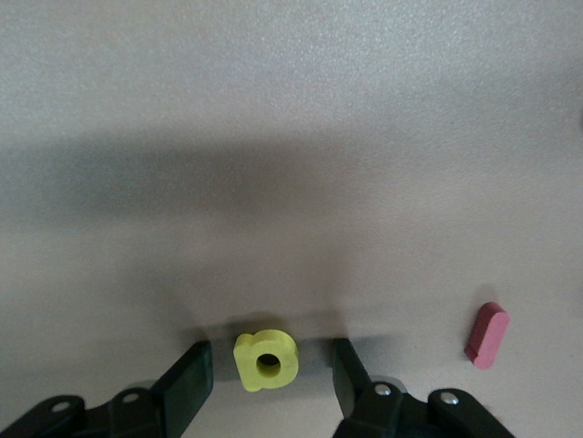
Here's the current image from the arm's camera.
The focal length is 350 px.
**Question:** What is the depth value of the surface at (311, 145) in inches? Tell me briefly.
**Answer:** Looks like 4.9 inches.

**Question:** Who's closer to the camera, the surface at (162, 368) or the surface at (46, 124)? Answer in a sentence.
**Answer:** The closer one is the surface at (46, 124).

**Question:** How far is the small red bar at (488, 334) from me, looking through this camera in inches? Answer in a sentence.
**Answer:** I'd say 5.7 inches.

